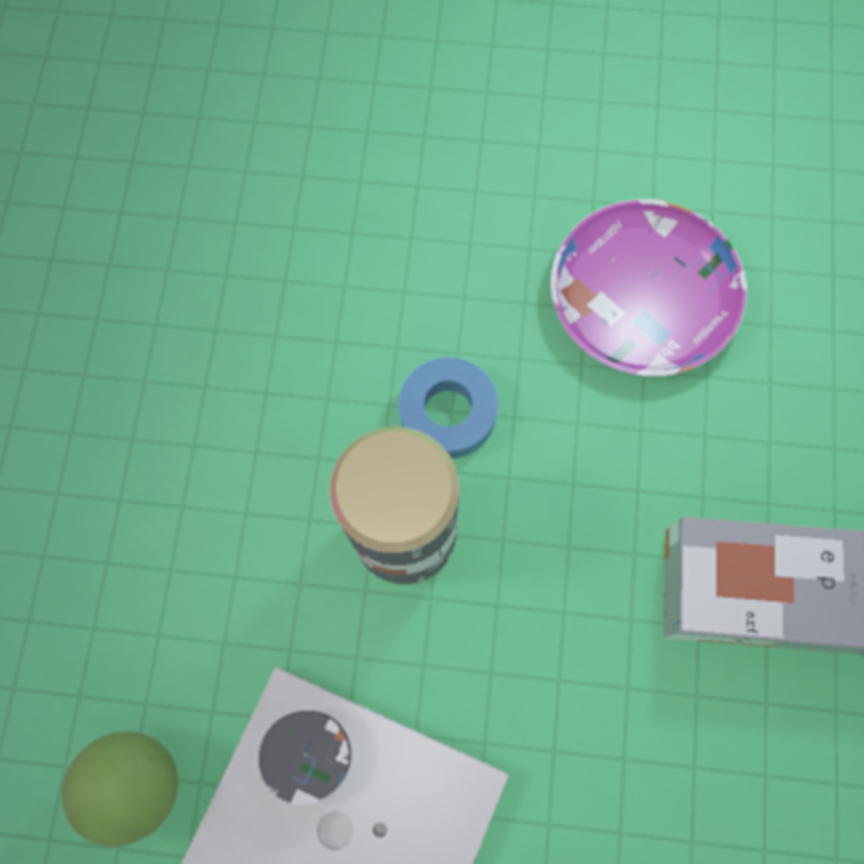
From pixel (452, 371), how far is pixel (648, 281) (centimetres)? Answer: 15 cm
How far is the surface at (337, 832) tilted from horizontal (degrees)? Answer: 0 deg
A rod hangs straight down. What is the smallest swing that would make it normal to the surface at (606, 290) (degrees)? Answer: 0 deg
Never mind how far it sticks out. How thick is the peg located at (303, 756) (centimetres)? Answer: 5 cm
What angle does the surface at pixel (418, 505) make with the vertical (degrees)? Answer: 90 deg
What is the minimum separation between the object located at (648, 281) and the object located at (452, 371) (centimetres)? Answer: 6 cm
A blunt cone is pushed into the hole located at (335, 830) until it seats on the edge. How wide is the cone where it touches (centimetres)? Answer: 2 cm
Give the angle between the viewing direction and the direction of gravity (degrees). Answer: 19 deg
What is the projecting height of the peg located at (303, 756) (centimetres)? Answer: 2 cm
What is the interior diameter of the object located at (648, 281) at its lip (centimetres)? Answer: 12 cm
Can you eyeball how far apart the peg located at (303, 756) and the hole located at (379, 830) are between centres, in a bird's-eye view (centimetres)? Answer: 6 cm
